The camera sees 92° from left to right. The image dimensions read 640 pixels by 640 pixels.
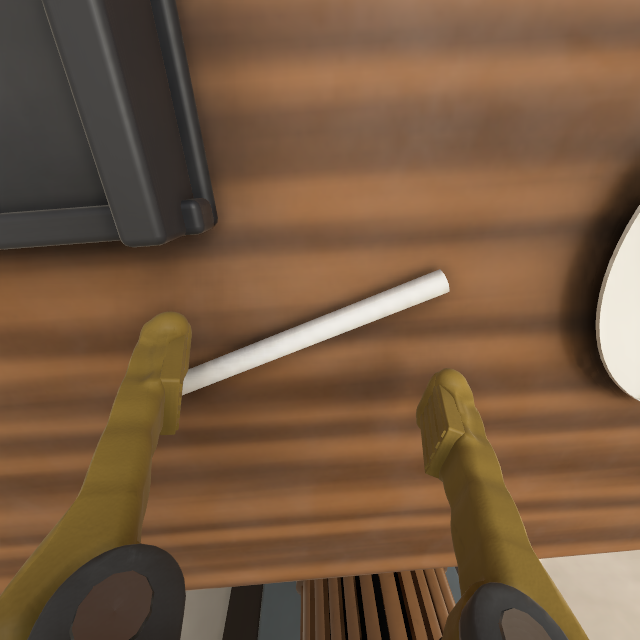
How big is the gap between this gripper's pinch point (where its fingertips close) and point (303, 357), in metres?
0.030

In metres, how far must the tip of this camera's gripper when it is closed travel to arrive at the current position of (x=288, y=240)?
0.058

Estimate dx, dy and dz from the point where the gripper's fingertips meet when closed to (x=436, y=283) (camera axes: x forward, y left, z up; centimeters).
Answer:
(0.4, -5.6, 3.8)

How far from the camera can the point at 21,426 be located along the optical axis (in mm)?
174

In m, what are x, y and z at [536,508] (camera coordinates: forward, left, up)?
(0.224, -0.157, -0.137)

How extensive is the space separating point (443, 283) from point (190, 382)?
0.130 metres

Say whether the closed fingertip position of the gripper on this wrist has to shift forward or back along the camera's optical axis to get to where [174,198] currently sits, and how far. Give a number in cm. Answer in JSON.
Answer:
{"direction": "back", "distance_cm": 3.2}

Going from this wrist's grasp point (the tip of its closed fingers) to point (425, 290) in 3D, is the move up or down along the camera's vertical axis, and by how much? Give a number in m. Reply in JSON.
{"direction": "up", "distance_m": 0.035}

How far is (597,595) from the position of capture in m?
1.116

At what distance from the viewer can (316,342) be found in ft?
0.485

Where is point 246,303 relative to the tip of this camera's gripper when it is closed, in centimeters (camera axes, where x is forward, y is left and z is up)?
(1.6, 3.2, 2.9)

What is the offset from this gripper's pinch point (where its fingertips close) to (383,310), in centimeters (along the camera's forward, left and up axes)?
(0.7, -3.3, 2.6)

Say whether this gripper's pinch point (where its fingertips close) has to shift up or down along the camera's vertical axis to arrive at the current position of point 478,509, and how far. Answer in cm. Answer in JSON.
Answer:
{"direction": "down", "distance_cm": 2.6}

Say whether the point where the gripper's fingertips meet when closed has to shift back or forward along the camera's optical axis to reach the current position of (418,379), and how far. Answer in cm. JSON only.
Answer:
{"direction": "forward", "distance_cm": 3.8}

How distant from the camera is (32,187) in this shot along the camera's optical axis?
0.118m

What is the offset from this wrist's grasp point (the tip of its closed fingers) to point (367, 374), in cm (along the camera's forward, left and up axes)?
(3.6, -3.0, -0.9)

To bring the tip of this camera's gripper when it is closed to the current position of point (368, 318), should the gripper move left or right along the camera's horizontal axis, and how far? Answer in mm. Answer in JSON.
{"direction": "right", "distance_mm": 26}

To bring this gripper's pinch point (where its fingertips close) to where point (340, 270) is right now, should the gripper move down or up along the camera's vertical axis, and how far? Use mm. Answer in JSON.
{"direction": "up", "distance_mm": 45}
